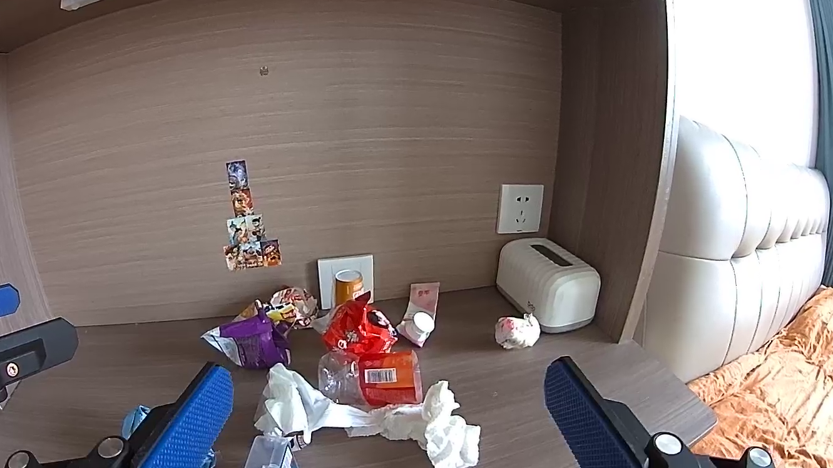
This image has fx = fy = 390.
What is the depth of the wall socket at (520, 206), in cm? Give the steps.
True size ≈ 8.2 cm
Endpoints: (520, 184), (520, 233)
Apparent size = 233 - 184 = 49 px
Depth = focal length × true size / apparent size = 390 × 8.2 / 49 = 65.3 cm
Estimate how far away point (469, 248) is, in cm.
62.6
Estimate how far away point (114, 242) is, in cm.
48.1
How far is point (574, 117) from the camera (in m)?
0.534
